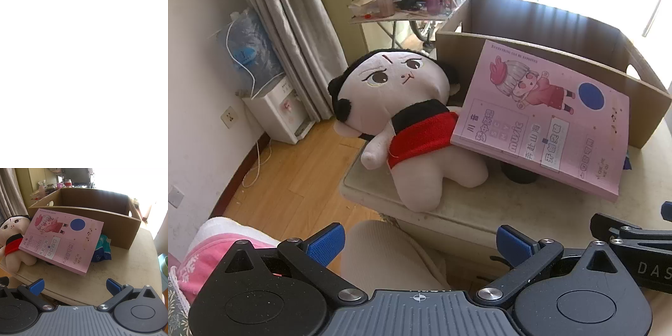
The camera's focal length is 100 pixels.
**the depth at the beige table seen at (121,271), in m?**
Measured from the camera, the beige table seen at (121,271) is 0.250 m away.

**please estimate depth for the plush doll seen at (13,241)
Give it in m.**
The distance between the camera and the plush doll seen at (13,241) comes out to 0.228 m.

**distance camera the pink book seen at (62,244)
Give it in m.**
Seen from the camera, the pink book seen at (62,244) lies at a depth of 0.223 m.

**How far from the camera would you say the surface at (86,228) is, in m?**
The distance between the camera and the surface at (86,228) comes out to 0.231 m.

